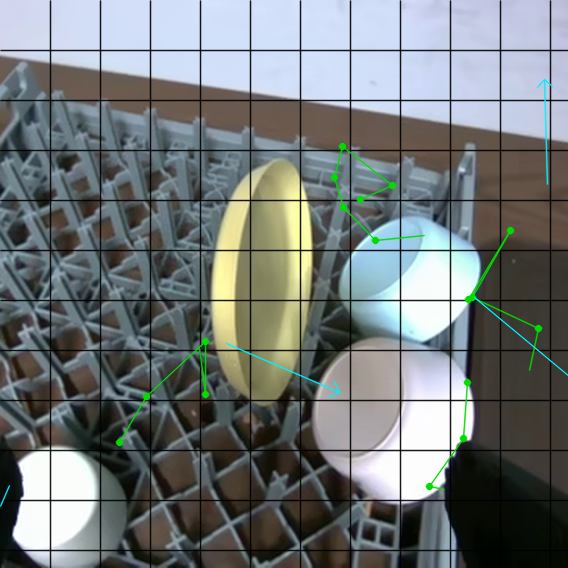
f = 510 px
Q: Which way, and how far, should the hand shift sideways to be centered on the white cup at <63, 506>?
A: It's 0.098m to the left.
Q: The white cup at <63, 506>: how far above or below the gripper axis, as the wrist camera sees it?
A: Should be 0.175m down.
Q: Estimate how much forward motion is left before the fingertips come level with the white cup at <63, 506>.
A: About 0.139m, forward only.
